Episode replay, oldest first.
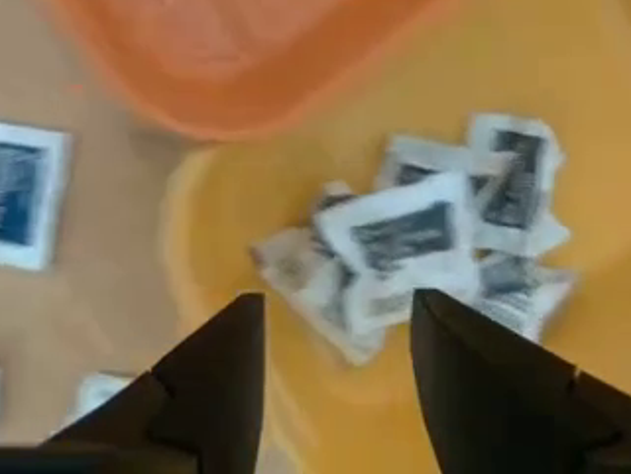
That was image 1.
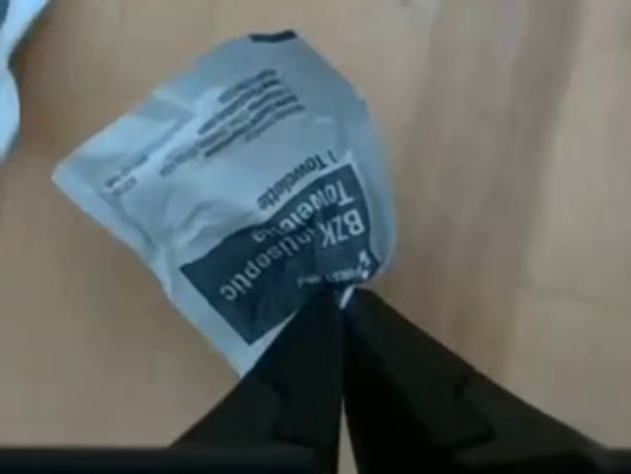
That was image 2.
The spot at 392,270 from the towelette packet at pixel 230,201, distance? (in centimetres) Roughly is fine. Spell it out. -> three centimetres
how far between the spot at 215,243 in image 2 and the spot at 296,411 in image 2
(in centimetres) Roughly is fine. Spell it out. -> five centimetres
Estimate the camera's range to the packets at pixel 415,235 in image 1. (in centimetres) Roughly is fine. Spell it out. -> twenty-two centimetres
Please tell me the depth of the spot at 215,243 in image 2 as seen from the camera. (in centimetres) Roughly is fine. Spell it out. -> eleven centimetres
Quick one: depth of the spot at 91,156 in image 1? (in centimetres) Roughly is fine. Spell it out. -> twenty-two centimetres
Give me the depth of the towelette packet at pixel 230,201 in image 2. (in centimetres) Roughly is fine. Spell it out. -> eleven centimetres
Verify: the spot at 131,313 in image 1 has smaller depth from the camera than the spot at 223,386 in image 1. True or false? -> false
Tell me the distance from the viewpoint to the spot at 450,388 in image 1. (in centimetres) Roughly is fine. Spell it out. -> nine centimetres
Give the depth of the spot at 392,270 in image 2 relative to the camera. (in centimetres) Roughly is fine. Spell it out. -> eleven centimetres
